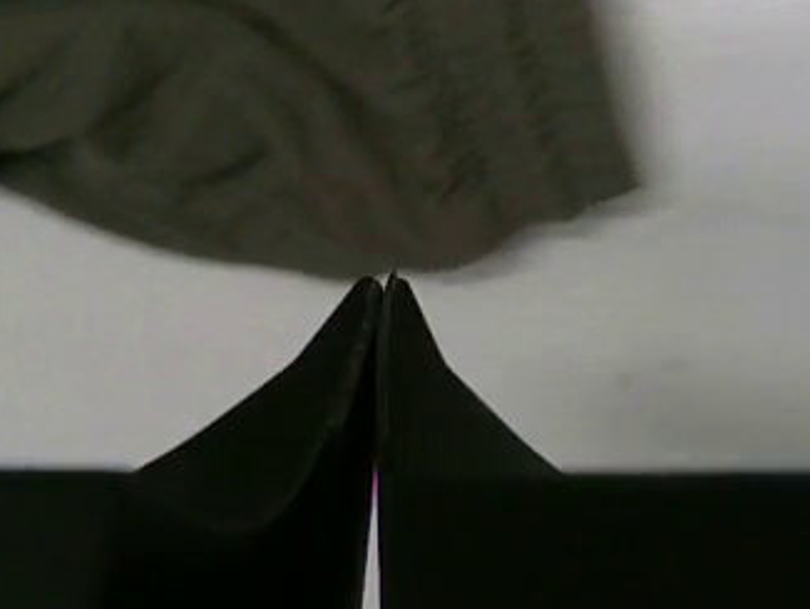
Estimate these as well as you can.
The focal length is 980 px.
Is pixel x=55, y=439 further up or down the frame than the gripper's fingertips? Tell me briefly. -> In the frame, pixel x=55, y=439 appears further down.
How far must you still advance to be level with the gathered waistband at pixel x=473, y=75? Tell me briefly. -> Roughly 11.6cm ahead of the tips.
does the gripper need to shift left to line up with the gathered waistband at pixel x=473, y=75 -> No
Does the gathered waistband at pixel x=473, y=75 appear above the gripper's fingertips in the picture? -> Yes.
